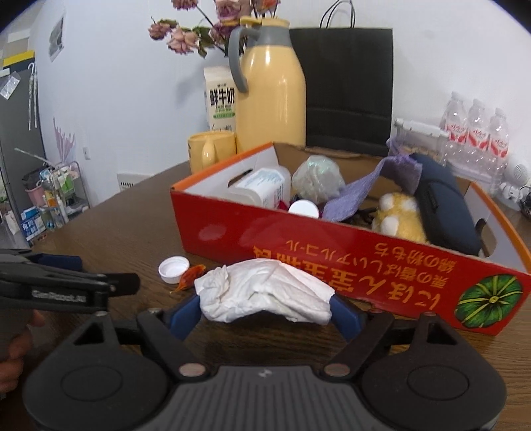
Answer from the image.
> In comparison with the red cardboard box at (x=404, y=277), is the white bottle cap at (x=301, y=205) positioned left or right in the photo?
left
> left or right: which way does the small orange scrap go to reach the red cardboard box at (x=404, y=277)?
right
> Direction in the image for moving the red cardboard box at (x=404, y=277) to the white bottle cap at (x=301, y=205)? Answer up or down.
up
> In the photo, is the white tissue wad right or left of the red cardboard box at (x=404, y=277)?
left
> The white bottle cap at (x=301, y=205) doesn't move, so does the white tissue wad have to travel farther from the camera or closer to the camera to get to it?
farther
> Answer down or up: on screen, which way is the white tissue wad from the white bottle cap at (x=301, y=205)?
down
